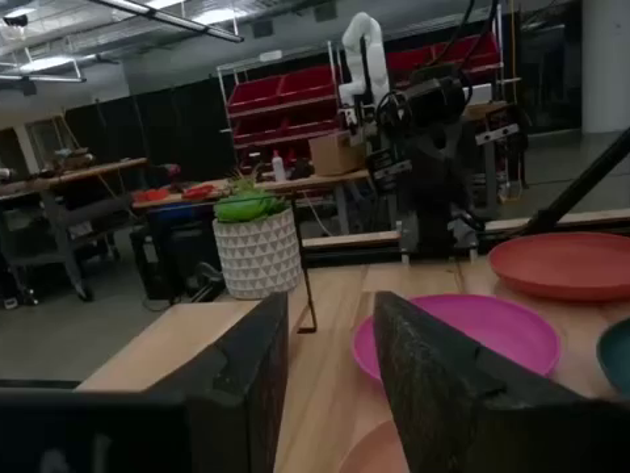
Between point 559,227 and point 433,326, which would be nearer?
point 433,326

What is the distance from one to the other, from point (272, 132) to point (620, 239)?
3.030 m

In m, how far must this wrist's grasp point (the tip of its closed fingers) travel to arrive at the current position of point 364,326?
0.387

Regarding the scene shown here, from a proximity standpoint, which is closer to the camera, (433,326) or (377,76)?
(433,326)

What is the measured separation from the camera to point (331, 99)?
10.593 feet

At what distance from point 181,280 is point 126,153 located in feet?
5.874

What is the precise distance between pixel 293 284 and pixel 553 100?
13.950 ft

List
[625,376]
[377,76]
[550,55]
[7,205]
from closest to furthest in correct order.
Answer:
[625,376] → [377,76] → [7,205] → [550,55]

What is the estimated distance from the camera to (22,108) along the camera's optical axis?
4.287 metres

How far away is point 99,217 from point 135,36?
2.187 m

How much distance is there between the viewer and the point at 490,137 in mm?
519

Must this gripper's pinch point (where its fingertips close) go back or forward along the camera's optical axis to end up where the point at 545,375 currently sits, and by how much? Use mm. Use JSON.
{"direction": "forward", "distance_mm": 256}

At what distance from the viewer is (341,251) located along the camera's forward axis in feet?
2.604

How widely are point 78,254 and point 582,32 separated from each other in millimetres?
4753

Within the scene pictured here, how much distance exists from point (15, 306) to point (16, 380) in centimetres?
125.3

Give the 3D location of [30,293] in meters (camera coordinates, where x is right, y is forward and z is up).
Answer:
(-1.986, 2.870, -0.399)

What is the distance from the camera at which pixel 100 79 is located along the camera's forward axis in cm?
431.6

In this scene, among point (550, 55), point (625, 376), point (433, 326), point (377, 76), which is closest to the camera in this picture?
point (433, 326)

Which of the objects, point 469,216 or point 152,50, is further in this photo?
point 152,50

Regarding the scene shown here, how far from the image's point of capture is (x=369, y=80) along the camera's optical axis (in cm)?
235.4

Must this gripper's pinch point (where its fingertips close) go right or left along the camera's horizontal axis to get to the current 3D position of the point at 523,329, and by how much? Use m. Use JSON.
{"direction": "right", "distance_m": 0.210}

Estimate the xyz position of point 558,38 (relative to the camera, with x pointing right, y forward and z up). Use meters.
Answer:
(2.205, 3.913, 1.792)

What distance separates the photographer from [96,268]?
358.8 centimetres

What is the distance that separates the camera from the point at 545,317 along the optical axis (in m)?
0.476

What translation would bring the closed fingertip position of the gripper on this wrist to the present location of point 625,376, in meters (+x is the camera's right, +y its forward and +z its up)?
(0.255, 0.253, -0.098)

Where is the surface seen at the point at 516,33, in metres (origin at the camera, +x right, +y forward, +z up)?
(1.847, 3.951, 1.863)

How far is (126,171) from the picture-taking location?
3.453 meters
